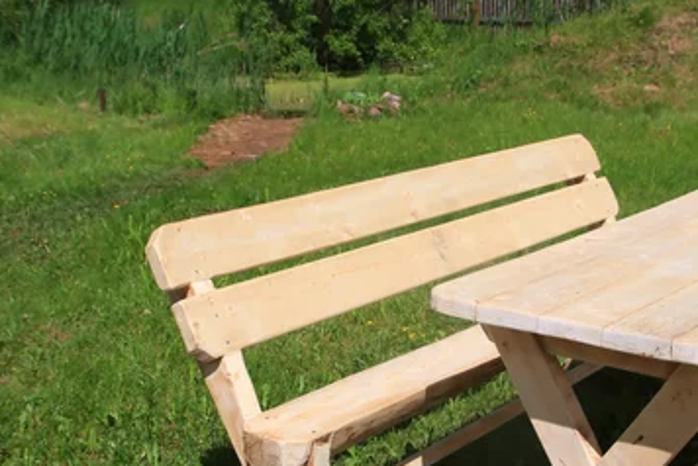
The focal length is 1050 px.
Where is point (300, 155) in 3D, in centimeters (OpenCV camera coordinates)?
(-37, -60, 829)

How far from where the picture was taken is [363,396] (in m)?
2.76

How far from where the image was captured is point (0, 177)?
25.7ft

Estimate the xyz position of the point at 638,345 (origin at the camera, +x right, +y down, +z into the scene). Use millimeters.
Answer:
(581, 226, 2077)

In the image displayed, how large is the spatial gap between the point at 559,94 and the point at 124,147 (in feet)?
14.7

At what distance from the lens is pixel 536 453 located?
3.73 m

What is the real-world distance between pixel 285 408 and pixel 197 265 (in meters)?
0.43

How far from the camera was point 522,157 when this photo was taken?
3.74 m

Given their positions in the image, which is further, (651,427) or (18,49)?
(18,49)

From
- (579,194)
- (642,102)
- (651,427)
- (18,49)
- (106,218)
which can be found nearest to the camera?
(651,427)

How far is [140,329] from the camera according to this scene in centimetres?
470

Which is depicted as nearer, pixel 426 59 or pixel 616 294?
pixel 616 294

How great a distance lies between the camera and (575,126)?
920 centimetres

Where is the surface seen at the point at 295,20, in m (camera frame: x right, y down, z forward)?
(-0.75, -2.99, 15.08)

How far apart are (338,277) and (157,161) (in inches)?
226

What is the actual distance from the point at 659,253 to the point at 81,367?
8.09 feet

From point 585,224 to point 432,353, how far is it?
43.4 inches

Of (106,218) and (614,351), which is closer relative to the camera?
(614,351)

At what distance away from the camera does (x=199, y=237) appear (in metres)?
2.66

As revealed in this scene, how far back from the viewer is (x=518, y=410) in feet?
10.4

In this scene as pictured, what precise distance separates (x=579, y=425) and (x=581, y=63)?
950 centimetres

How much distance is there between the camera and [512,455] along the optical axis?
12.2 ft

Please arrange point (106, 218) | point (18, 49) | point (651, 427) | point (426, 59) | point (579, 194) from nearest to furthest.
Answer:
point (651, 427) → point (579, 194) → point (106, 218) → point (18, 49) → point (426, 59)
